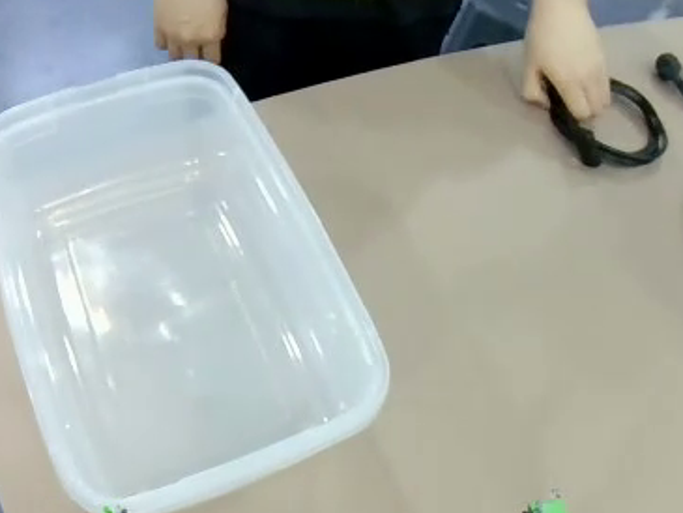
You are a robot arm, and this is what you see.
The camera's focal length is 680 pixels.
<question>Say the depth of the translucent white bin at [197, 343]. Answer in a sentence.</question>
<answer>Seen from the camera, the translucent white bin at [197, 343] lies at a depth of 517mm.</answer>
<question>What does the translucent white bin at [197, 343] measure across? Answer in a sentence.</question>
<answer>The physical width of the translucent white bin at [197, 343] comes out to 213mm.</answer>
